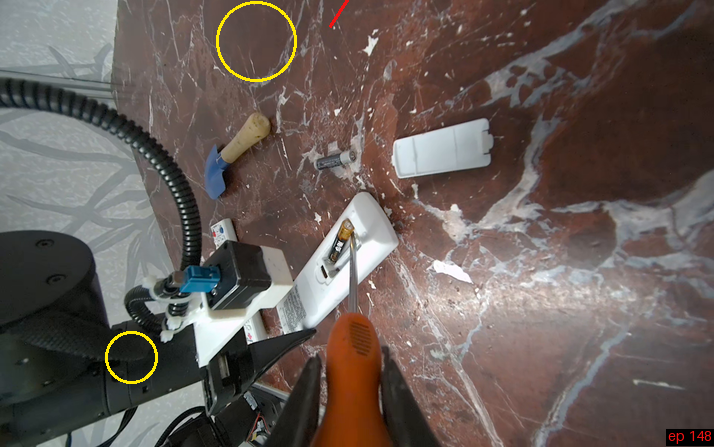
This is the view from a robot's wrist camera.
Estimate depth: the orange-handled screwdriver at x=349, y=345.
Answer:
About 9.2cm.
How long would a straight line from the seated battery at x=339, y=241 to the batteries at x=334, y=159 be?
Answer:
About 6.7cm.
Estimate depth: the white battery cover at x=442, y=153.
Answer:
About 16.1cm.
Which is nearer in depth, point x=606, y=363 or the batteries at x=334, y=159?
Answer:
Point x=606, y=363.
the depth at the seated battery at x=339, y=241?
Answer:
About 20.4cm.
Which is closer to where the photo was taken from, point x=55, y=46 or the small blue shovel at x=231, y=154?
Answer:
The small blue shovel at x=231, y=154.
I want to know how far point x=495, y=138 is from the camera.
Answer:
About 14.2cm.
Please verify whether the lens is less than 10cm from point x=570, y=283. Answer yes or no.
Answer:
No.
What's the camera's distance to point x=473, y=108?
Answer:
About 14.6cm.
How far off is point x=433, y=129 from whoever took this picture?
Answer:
About 16.3cm.
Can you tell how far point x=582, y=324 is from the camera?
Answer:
About 13.7cm.
